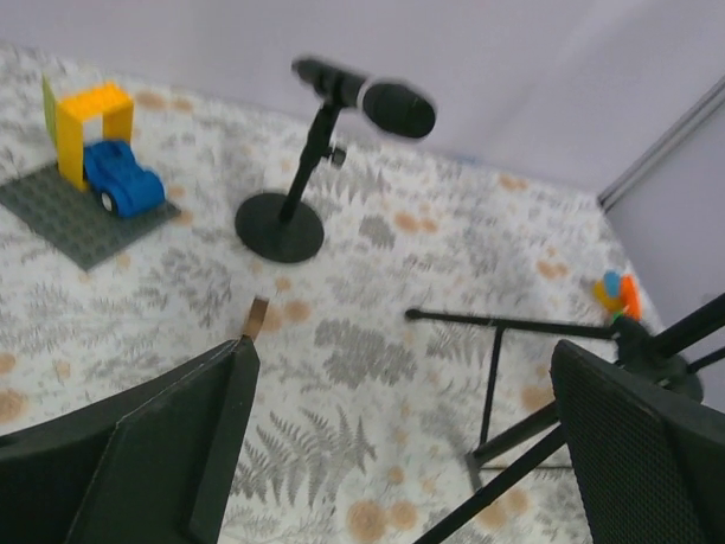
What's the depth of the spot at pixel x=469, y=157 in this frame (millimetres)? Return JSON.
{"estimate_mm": 937}

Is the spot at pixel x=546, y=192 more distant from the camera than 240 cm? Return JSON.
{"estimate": false}

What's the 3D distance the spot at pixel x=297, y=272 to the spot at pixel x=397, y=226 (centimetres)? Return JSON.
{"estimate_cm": 19.1}

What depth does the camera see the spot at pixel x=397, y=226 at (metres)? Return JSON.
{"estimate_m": 0.756}

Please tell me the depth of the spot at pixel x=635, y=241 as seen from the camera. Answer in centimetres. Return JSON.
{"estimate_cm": 102.4}

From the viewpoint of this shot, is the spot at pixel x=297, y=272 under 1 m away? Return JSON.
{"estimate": true}

